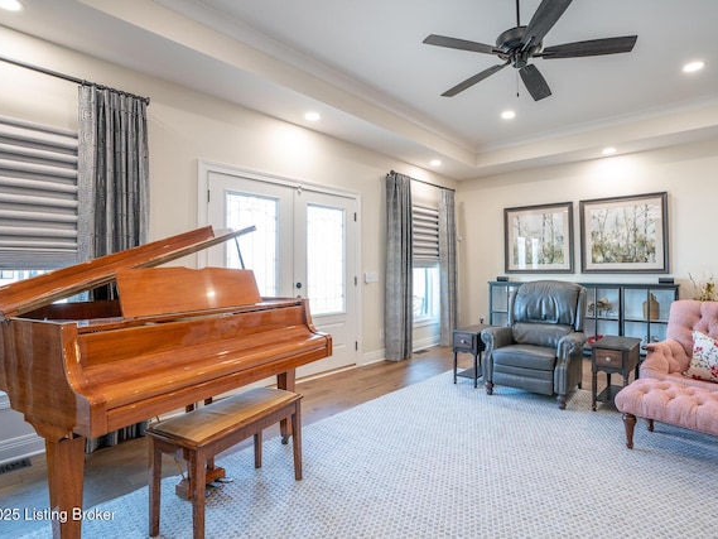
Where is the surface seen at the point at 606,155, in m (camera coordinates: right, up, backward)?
(3.43, 1.57, -5.35)

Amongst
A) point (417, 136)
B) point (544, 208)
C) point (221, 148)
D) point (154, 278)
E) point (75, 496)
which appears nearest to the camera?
point (75, 496)

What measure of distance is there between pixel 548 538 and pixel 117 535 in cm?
195

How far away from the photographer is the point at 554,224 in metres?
5.83

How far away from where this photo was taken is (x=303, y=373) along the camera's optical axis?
443cm

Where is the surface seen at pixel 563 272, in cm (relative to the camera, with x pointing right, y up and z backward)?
(302, -4, -573)

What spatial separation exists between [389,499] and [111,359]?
1500 mm

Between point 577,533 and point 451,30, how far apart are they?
3.44 m

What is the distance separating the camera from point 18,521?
2022 millimetres

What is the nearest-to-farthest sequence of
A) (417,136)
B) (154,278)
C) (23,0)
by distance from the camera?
(154,278) → (23,0) → (417,136)

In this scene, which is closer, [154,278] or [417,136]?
[154,278]

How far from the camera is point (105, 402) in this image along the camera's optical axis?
4.55 ft

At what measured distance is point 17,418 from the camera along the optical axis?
267cm

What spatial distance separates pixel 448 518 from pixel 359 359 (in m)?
3.12

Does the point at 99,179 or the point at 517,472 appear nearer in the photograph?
the point at 517,472

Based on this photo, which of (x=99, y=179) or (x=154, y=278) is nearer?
(x=154, y=278)

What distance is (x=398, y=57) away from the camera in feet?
11.6

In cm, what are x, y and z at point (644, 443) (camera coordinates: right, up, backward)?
(196, -120, -264)

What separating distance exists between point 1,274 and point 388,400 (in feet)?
9.85

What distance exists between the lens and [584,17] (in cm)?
291

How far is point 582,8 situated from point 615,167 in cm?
324

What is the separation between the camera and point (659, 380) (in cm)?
277

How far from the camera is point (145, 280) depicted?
194cm
